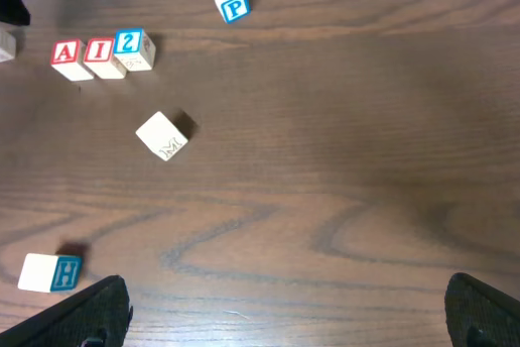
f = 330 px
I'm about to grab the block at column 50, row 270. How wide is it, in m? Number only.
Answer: 0.031
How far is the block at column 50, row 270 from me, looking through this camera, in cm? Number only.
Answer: 28.1
